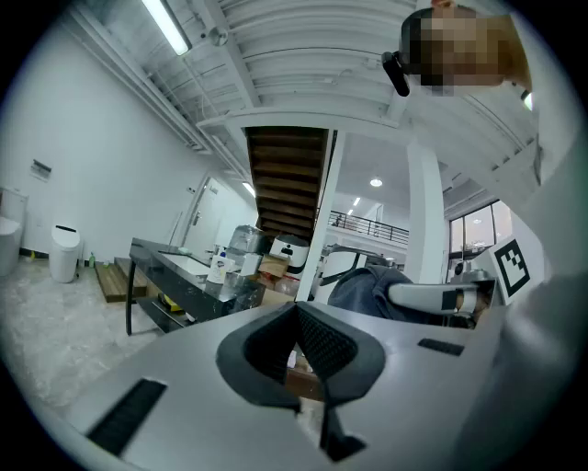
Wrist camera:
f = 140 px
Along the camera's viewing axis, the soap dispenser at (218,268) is 0.67 m out.
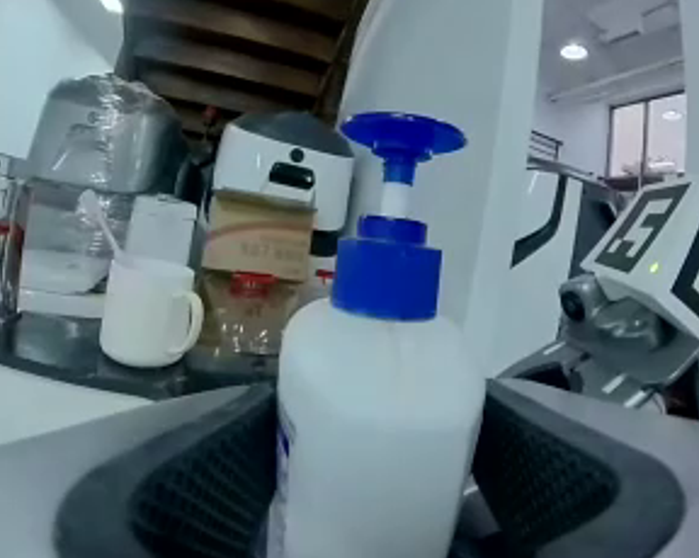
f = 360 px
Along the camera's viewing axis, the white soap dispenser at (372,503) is 0.08 m out.
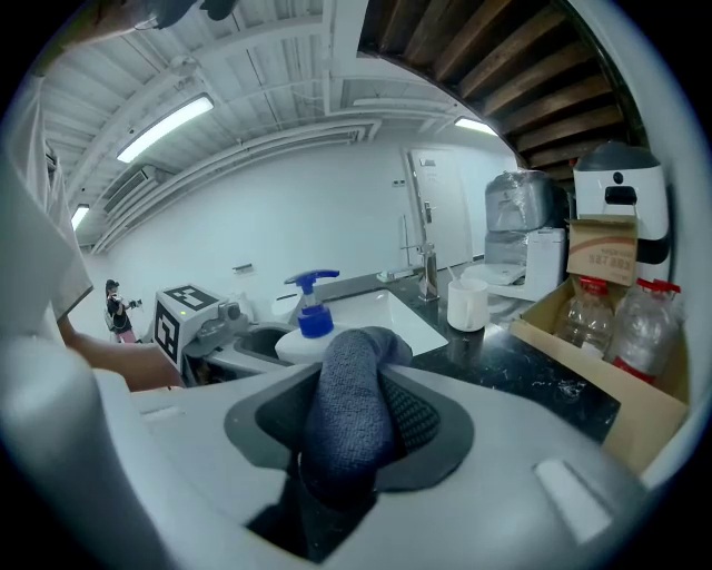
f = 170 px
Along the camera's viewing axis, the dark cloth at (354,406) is 0.07 m out.
